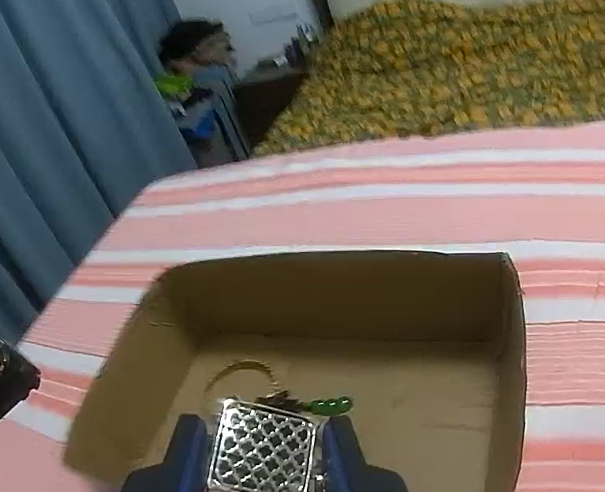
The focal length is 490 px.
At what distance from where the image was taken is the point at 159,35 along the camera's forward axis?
2315mm

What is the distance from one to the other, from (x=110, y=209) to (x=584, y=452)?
1842mm

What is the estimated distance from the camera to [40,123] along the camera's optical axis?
1.519 metres

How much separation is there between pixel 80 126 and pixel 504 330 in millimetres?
1734

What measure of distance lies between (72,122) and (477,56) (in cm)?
154.5

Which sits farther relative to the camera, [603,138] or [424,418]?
[603,138]

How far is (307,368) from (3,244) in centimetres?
139.3

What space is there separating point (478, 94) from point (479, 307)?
4.267 feet

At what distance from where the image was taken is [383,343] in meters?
0.384

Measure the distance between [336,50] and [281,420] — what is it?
2.030 meters

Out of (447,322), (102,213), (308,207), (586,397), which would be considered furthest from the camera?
(102,213)

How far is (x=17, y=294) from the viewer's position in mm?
1384

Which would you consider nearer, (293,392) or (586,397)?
(586,397)

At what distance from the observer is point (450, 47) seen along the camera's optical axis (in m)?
1.729

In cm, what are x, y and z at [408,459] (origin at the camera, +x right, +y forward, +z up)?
(7.3, 29.7, -14.0)

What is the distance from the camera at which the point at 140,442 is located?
358 mm

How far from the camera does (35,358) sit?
1.683ft

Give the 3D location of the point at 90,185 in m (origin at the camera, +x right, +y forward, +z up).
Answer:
(-0.803, 1.723, 0.247)

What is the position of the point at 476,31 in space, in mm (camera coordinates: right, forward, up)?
(705, 1728, 866)

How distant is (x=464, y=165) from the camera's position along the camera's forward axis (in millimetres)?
578

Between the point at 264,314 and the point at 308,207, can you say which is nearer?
the point at 264,314

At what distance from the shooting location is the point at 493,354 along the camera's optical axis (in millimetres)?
338

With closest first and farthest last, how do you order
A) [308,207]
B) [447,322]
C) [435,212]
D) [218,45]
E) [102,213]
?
[447,322], [435,212], [308,207], [102,213], [218,45]
